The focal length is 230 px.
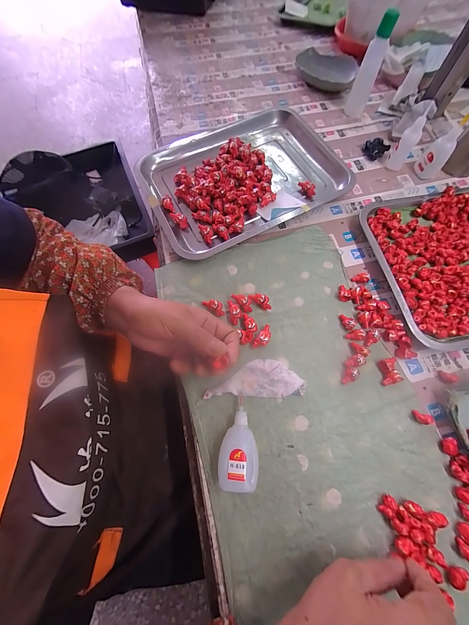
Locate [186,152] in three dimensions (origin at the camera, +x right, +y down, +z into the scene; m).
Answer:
(-0.092, -0.311, 0.440)

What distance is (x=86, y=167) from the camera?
783 millimetres

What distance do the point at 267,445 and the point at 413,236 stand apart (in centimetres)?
39.9

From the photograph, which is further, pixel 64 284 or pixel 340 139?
pixel 340 139

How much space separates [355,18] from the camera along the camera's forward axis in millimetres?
550

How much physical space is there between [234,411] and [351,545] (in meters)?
0.186

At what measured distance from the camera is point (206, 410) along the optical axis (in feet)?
0.978

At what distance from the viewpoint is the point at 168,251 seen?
1.267 ft

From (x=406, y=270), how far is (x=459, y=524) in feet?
1.040

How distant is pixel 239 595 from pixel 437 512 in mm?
235

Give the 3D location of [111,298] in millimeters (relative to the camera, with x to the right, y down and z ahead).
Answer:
(-148, -16, 273)

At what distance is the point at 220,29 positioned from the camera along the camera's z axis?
2.243 feet

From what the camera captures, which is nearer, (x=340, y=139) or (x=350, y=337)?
(x=350, y=337)

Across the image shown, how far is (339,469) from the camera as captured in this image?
0.901 feet

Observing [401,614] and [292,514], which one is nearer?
[401,614]

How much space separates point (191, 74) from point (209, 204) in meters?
0.444

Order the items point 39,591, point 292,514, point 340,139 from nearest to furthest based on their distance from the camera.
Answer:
point 39,591
point 292,514
point 340,139

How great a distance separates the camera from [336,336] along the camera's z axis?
0.335m

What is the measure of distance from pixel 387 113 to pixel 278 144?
0.250 meters

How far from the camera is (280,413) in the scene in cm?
29.7

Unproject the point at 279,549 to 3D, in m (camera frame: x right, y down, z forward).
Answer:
(0.050, 0.260, 0.248)

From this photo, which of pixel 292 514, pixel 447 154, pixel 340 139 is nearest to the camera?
pixel 292 514

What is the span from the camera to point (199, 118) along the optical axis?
506 mm
